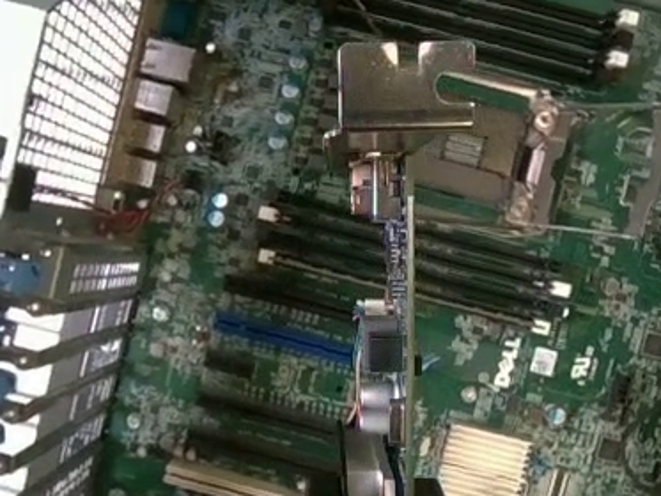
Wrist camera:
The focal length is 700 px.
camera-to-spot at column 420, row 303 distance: 35.4 centimeters.
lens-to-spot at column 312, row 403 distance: 35.6 centimeters.
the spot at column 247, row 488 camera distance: 34.6 centimeters.
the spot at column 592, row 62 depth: 34.7 centimeters.
